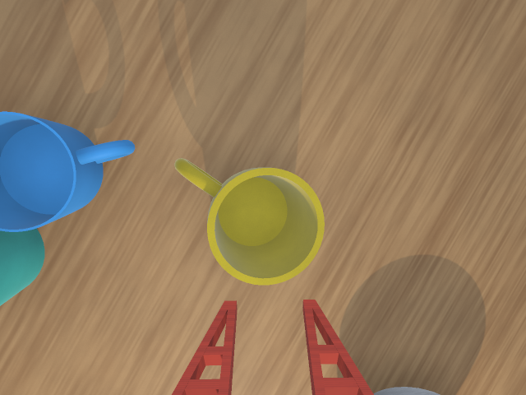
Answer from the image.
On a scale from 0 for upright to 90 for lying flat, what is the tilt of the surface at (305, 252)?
Approximately 2°.
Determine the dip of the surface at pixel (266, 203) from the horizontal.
Approximately 0°.
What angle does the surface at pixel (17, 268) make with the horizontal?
Approximately 90°.
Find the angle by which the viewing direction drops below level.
Approximately 78°.
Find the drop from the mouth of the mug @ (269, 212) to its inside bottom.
Approximately 66 millimeters.
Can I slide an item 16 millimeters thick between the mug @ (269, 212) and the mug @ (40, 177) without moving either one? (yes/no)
Yes.
